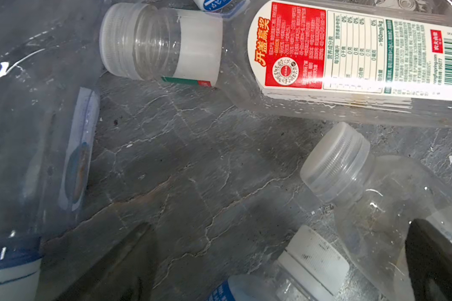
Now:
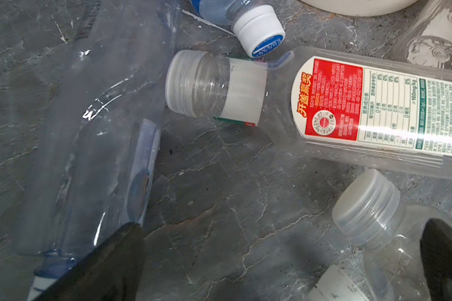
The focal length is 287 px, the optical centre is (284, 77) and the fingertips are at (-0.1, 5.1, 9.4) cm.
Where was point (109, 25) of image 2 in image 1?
out of view
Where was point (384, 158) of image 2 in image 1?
[352, 107]
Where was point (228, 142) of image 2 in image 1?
[183, 108]
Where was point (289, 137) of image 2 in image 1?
[249, 93]
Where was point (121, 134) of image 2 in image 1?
[45, 102]
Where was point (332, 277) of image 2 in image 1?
[302, 238]
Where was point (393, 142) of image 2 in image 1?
[361, 87]
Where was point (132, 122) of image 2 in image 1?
[58, 87]
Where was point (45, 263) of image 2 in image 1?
out of view
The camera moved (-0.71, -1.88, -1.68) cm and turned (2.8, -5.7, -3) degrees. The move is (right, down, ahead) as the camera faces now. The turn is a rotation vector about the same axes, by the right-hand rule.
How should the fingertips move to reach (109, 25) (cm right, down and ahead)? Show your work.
In image 1: out of view, so can't triangulate
Depth by eye ≈ 16.6 cm
Right of the camera ≈ -10.2 cm
Down from the camera ≈ -2.8 cm
From the fingertips = (right, down, depth) - fingertips = (-10.2, -2.8, 16.6) - (-0.1, 5.1, 9.4) = (-10.1, -7.9, 7.2) cm
Between the fingers? no
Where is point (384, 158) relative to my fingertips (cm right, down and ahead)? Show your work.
In image 1: (352, 107)
Lens distortion: small, but non-square pixels can throw off triangulation
Depth by eye ≈ 15.9 cm
Right of the camera ≈ 5.6 cm
Down from the camera ≈ 4.2 cm
From the fingertips = (right, down, depth) - fingertips = (5.6, 4.2, 15.9) - (-0.1, 5.1, 9.4) = (5.7, -0.9, 6.5) cm
Between the fingers? no
